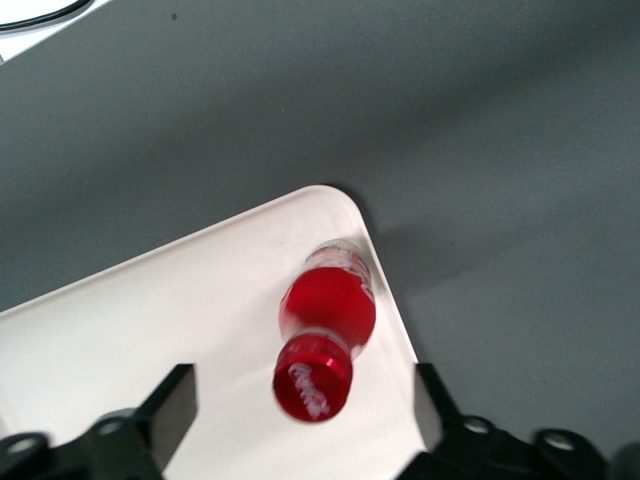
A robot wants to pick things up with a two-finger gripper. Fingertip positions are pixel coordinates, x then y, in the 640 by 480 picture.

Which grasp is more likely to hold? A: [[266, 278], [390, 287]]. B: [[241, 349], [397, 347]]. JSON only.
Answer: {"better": "B", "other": "misses"}

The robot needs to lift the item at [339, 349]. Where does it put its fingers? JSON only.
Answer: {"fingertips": [[258, 343], [377, 362]]}

